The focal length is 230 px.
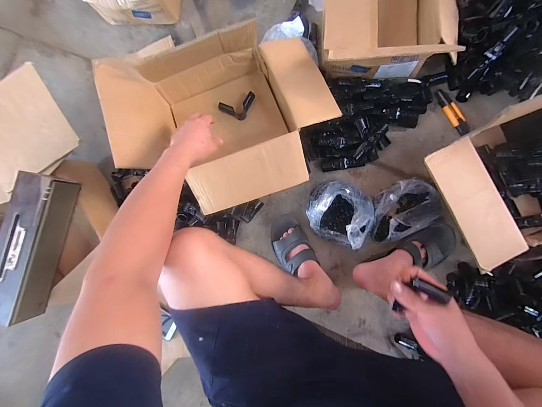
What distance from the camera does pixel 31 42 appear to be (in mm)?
910

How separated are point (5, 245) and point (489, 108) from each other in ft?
4.531

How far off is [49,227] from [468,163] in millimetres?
1068

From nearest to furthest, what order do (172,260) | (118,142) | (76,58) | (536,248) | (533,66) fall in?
1. (172,260)
2. (118,142)
3. (536,248)
4. (533,66)
5. (76,58)

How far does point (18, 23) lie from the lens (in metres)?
0.939

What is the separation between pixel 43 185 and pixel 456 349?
35.48 inches

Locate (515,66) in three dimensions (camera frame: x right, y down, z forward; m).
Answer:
(0.677, -0.377, 0.639)

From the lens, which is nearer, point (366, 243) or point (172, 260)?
point (172, 260)

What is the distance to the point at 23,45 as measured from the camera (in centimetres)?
91.7

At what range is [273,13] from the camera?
2.644ft

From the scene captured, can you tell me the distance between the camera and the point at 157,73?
22.98 inches

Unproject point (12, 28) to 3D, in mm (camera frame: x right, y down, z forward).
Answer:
(-1046, -706, 936)

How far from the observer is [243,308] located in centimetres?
39.3

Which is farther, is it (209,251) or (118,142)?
(118,142)

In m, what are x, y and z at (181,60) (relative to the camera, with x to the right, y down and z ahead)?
(-0.223, -0.353, 0.573)

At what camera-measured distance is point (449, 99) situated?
2.284ft

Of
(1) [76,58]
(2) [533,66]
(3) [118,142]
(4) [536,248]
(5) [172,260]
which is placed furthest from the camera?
(1) [76,58]

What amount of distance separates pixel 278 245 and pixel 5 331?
41.43 inches

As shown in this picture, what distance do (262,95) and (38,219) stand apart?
2.235 feet

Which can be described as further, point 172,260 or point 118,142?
point 118,142

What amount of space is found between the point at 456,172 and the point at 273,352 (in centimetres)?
56.9

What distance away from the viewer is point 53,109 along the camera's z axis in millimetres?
669

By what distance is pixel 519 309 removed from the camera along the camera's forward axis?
0.554 meters
